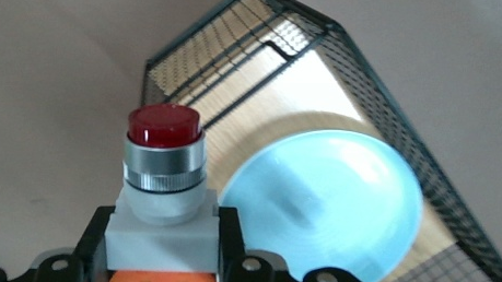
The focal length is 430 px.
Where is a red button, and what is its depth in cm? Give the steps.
Pixel: (168, 125)
Edge pixels: (129, 125), (199, 125)
Size in the image = 199 - 129 = 70 px
Physical size ≈ 2.2 cm
Distance = focal length × physical size / size in the image = 430 × 2.2 / 70 = 13.5 cm
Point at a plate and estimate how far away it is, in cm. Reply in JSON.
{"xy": [324, 198], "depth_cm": 38.1}
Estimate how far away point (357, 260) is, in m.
0.41
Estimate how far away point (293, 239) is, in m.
0.40
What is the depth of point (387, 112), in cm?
27.6
